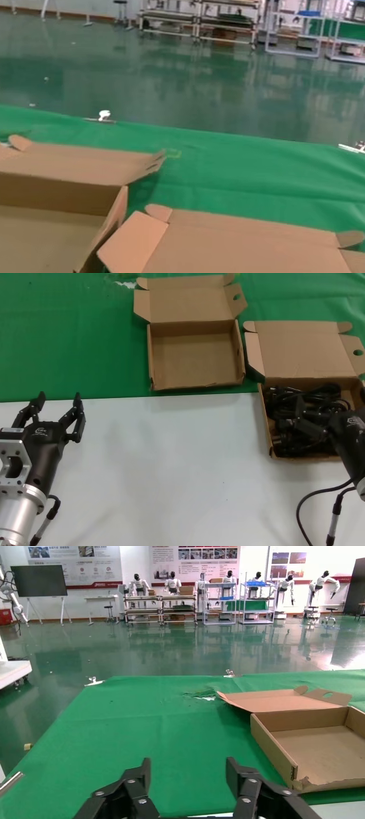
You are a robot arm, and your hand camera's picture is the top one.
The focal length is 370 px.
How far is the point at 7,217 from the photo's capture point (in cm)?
51.7

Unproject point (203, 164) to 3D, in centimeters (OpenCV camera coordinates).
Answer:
(4.1, 5.4, 71.6)

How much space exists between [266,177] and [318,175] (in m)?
0.110

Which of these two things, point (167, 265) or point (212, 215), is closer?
point (167, 265)

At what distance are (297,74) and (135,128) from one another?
15.881 ft

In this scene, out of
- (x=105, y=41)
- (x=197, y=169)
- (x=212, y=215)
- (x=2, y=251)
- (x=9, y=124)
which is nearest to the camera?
(x=2, y=251)

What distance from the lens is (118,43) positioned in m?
6.057

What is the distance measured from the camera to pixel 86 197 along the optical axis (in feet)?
1.733

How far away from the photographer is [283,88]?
181.26 inches

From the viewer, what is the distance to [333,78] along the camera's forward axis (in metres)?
5.253

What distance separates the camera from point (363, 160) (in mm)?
778

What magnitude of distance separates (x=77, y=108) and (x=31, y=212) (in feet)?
9.853

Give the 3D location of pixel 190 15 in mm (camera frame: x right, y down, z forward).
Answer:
(139, -2120, 6458)

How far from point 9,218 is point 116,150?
0.863 ft

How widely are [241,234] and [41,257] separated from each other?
9.63 inches

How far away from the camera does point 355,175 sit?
705mm

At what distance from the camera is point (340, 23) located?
5.988 metres

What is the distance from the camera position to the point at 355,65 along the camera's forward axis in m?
6.061

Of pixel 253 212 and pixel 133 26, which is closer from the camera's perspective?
pixel 253 212

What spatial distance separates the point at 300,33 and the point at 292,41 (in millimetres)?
216

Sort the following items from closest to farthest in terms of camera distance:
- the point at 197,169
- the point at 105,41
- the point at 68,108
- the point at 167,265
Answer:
the point at 167,265
the point at 197,169
the point at 68,108
the point at 105,41

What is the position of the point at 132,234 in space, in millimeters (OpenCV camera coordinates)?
(-57, 113, 433)

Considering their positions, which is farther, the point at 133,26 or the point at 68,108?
the point at 133,26
